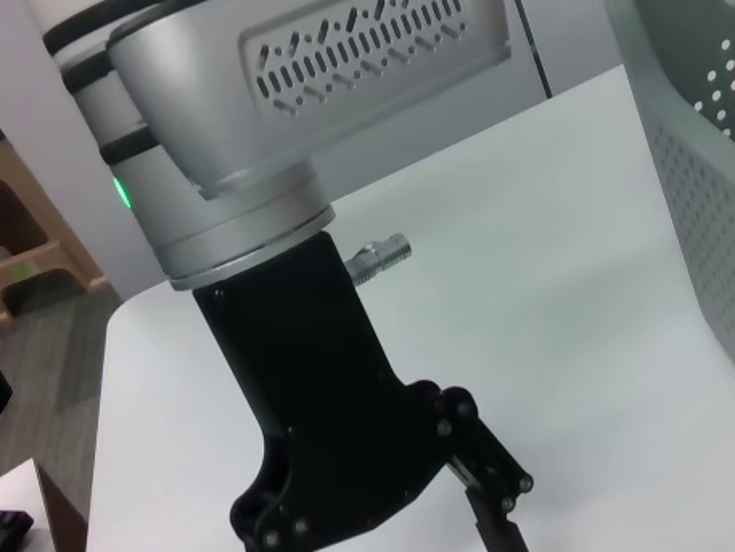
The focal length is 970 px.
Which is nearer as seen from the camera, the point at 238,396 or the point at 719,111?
the point at 719,111

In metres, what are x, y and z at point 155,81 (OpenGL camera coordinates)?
(-0.054, 0.050, -0.254)

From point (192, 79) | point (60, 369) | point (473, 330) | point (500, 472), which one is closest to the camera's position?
point (192, 79)

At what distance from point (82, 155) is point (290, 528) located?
510 mm

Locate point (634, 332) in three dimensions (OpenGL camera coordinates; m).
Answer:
(0.136, -0.029, -0.489)

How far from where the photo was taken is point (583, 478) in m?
0.430

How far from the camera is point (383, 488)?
0.318 metres

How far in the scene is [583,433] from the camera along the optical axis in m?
0.450

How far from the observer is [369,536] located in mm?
457

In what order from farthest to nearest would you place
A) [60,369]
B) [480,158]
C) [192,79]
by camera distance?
1. [60,369]
2. [480,158]
3. [192,79]

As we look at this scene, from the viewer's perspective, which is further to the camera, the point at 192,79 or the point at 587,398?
the point at 587,398

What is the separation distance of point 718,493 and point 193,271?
0.783ft

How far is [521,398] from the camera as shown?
487 mm

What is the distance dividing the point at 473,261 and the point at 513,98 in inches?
8.99

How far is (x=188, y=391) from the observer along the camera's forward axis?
24.33 inches

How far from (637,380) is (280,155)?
26.5 cm

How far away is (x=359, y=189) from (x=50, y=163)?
0.756 ft

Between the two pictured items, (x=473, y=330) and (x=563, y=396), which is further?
(x=473, y=330)

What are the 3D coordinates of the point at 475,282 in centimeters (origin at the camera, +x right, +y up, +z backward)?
(6.5, -0.4, -58.1)

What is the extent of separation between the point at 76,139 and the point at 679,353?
480 millimetres

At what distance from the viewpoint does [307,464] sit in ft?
1.006

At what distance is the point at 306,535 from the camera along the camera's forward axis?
1.013ft

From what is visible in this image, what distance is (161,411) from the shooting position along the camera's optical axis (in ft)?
2.015
